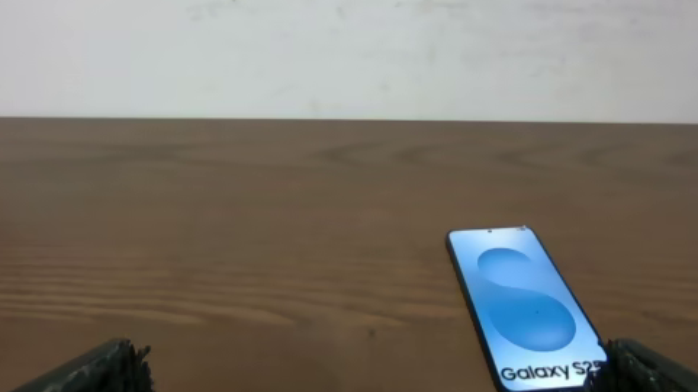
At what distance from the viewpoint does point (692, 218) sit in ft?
1.38

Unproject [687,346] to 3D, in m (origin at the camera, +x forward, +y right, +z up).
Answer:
(0.296, 0.221, -0.098)

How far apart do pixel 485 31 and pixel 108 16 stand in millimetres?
454

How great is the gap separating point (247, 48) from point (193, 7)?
7.5 centimetres

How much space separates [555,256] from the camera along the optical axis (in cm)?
37.8

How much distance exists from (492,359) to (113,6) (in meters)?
0.57

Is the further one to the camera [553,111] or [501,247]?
[553,111]

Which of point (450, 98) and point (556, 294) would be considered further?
point (450, 98)

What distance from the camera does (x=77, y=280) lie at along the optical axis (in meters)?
0.36

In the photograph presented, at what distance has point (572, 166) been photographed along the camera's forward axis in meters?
0.51

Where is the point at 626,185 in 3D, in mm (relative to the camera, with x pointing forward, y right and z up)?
(473, 286, 11)

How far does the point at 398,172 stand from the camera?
1.644 feet

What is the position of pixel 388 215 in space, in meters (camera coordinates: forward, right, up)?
(0.431, 0.036, -0.018)

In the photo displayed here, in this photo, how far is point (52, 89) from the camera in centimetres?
62.2

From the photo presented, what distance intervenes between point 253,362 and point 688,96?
62.8 cm

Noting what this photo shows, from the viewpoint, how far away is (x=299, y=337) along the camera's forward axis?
0.31 metres

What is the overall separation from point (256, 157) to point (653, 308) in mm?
400

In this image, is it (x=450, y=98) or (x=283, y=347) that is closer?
(x=283, y=347)

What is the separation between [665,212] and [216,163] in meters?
0.45

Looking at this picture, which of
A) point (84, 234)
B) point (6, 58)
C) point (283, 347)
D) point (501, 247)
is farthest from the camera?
point (6, 58)

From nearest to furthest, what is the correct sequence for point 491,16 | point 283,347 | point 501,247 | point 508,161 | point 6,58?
point 283,347, point 501,247, point 508,161, point 491,16, point 6,58

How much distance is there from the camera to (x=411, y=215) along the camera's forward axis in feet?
1.41

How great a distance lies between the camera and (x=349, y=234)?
1.337ft
